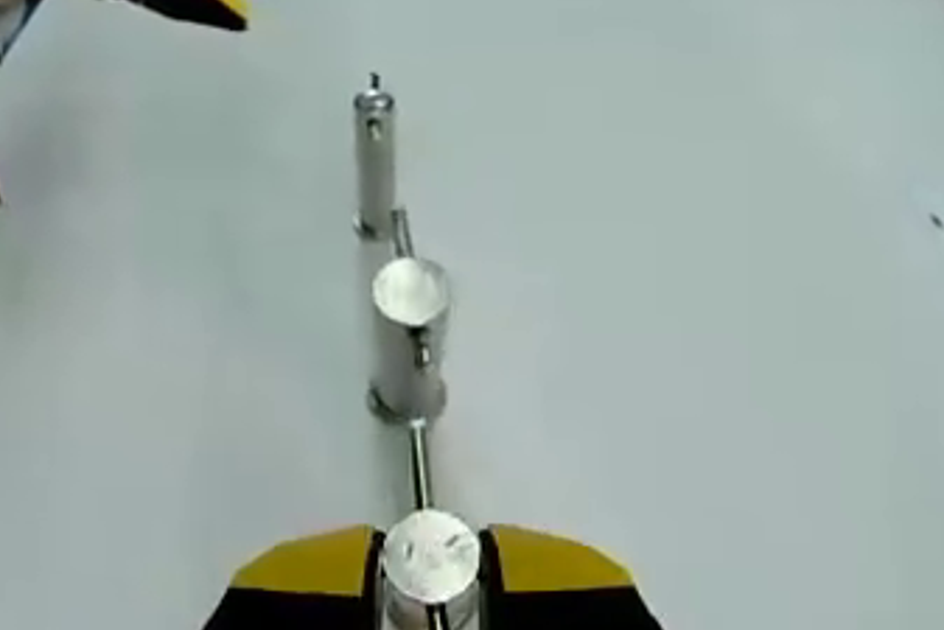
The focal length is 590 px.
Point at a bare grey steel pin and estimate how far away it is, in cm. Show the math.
Position in the image: (410, 289)
Edges: (377, 339), (445, 341)
Apparent size = sqrt((445 - 377)**2 + (341 - 339)**2) = 68 px
Physical size ~ 1.7 cm
Distance from the camera = focal length * physical size / apparent size = 590 * 1.7 / 68 = 14.8 cm
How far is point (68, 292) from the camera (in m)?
0.216
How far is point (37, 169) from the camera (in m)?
0.260
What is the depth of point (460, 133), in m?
0.274
